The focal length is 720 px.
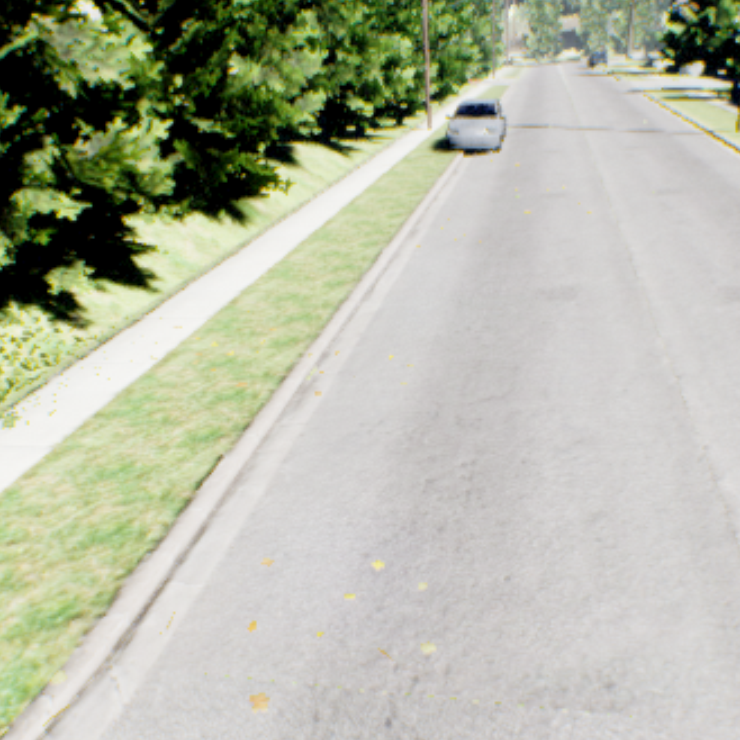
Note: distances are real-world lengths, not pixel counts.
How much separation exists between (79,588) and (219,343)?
508 centimetres

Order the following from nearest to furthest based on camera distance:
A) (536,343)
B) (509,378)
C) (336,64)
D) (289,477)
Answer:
(289,477)
(509,378)
(536,343)
(336,64)

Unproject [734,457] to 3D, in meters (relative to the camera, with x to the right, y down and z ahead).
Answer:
(3.37, 0.82, 6.51)

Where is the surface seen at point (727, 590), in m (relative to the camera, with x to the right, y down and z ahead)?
(2.53, 1.57, 4.93)

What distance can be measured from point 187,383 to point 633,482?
209 inches

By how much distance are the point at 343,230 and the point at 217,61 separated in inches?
161

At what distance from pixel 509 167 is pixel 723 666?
20539 mm

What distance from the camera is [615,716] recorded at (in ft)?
13.3

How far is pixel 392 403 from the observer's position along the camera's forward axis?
8143mm

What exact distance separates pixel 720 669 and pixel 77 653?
417 cm

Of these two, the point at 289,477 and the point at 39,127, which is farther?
the point at 39,127

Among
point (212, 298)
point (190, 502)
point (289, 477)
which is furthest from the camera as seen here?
point (212, 298)

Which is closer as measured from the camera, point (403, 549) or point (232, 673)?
point (232, 673)

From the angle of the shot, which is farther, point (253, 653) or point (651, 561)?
point (651, 561)

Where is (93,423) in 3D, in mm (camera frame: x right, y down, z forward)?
(-3047, 619, 8029)

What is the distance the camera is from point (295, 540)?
5.92 m

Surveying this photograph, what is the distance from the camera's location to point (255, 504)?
6479 millimetres

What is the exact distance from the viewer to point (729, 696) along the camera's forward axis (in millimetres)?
4113

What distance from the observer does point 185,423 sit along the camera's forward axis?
25.7ft

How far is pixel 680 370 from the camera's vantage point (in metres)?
8.33

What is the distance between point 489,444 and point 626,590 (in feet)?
7.69

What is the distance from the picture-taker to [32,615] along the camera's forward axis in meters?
5.19

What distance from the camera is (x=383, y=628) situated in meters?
4.89
